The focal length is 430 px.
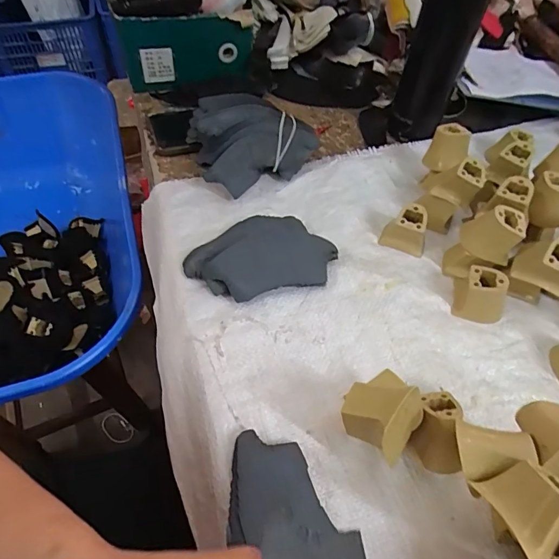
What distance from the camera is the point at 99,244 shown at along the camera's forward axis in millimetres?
692

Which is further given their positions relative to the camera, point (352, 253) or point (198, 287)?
point (352, 253)

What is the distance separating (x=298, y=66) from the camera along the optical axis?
61.5cm

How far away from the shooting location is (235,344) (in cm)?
35.8

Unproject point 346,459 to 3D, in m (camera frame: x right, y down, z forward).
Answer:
(0.048, 0.129, 0.310)

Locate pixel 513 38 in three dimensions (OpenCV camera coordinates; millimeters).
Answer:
(359, -371, 658)

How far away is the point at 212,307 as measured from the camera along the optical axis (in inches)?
14.82

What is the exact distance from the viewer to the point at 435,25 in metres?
0.47

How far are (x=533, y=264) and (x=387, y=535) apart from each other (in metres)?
0.26

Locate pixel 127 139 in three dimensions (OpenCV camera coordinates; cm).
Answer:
(-42.0, -38.7, 115.5)

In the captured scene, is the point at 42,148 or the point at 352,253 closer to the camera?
the point at 352,253

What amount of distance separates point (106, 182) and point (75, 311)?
32.3 centimetres

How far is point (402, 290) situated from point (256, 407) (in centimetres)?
17.7

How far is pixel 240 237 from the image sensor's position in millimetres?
401

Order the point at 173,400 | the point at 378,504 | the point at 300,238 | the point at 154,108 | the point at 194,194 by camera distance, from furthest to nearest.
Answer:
1. the point at 154,108
2. the point at 194,194
3. the point at 300,238
4. the point at 173,400
5. the point at 378,504

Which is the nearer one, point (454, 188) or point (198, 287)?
point (198, 287)

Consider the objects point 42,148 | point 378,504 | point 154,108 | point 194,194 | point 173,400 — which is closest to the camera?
point 378,504

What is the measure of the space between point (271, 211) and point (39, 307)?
1.081 ft

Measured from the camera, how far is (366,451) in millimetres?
313

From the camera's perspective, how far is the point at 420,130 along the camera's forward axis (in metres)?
0.54

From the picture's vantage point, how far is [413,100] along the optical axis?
0.53 m

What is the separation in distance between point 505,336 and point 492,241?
0.280 feet

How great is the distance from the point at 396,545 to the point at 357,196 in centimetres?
33.2
